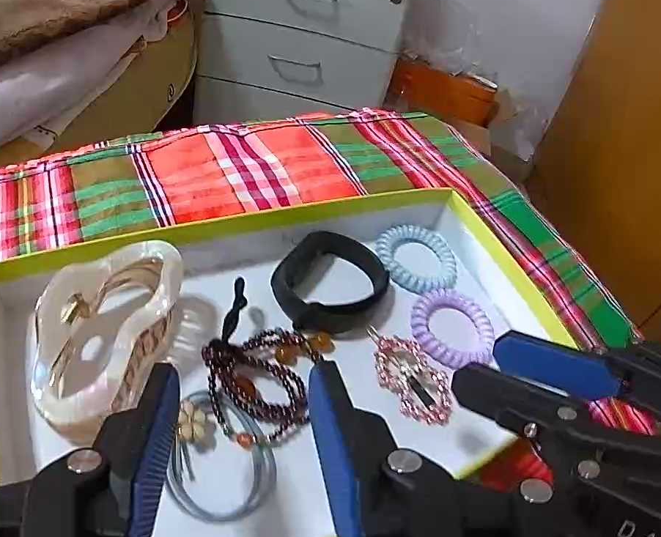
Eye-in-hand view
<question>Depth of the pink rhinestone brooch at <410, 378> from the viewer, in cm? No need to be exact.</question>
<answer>22 cm.</answer>
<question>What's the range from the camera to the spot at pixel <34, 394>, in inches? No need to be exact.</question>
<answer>5 in.</answer>
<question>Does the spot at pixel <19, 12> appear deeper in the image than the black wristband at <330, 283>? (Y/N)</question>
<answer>Y.</answer>
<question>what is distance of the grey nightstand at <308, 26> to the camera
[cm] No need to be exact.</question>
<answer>76 cm.</answer>
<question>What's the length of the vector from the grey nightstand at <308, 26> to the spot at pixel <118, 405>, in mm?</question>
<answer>795 mm.</answer>
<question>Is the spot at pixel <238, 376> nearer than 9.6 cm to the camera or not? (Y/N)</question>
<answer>N.</answer>
